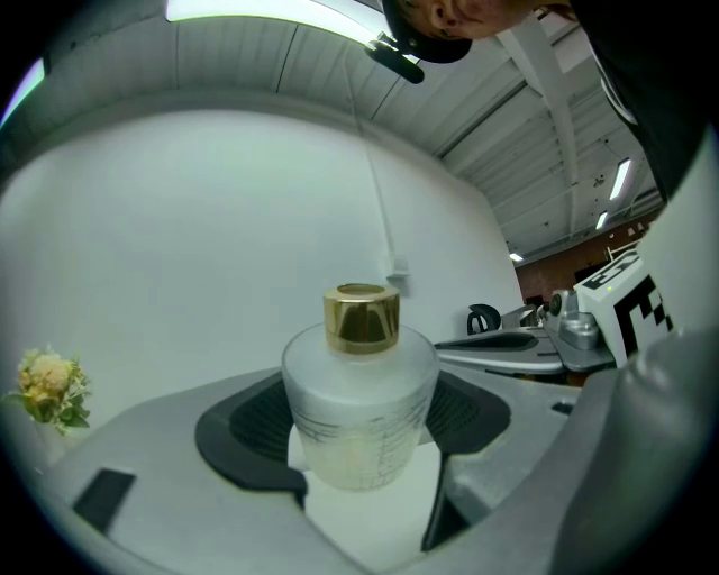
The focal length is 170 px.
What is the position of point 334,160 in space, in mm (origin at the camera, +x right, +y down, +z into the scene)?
(-113, -557, 634)

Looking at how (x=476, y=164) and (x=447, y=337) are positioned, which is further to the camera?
(x=476, y=164)

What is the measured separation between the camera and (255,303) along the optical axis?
1.252 feet

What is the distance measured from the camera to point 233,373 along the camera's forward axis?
1.048 ft

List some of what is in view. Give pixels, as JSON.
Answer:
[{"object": "bottle", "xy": [357, 403]}]

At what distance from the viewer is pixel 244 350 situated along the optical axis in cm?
34.5

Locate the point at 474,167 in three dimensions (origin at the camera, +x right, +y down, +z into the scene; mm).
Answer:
(1235, -1292, 1399)

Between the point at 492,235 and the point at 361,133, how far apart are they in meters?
1.45

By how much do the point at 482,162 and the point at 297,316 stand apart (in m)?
2.20

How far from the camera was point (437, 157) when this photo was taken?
1.27m

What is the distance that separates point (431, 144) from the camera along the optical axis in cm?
117.0

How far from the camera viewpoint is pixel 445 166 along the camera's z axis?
4.203 ft

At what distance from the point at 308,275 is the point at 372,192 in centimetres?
48.2

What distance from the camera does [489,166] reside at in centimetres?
135.7

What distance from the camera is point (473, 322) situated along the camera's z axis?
73.5 cm

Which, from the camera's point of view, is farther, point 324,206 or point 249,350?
point 324,206

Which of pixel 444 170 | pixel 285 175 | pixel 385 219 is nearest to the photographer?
pixel 285 175

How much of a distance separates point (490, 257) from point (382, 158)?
1089 millimetres
